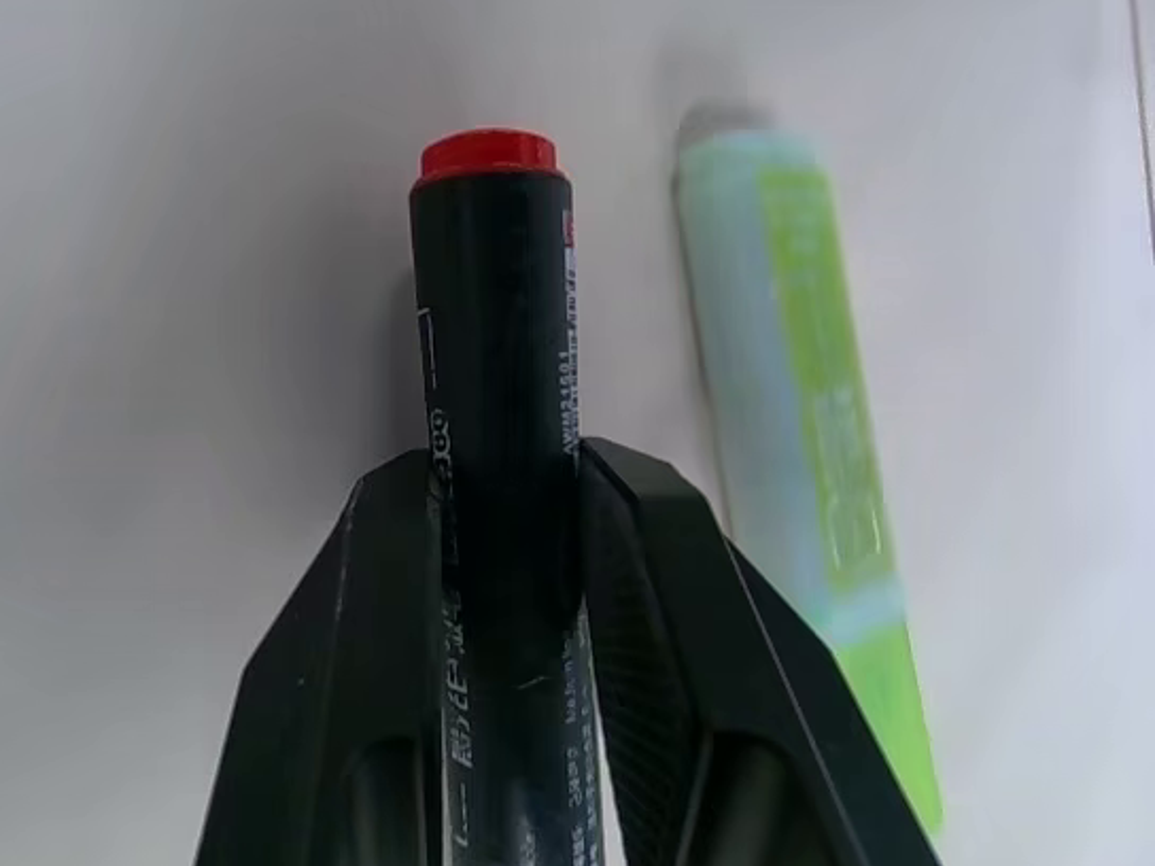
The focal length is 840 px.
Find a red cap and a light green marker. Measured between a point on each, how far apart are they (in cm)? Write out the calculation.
Red cap: pixel (478, 151), depth ≈ 8.8 cm
Light green marker: pixel (756, 204), depth ≈ 14.2 cm
Difference across the image ≈ 4.8 cm
Depth difference = 14.2 − 8.8 = 5.4 cm
Total distance = √(difference across the image² + depth difference²) = √(4.8² + 5.4²) = 7.2 cm
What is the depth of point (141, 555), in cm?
9.0
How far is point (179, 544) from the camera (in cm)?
9.2
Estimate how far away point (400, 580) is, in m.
0.070
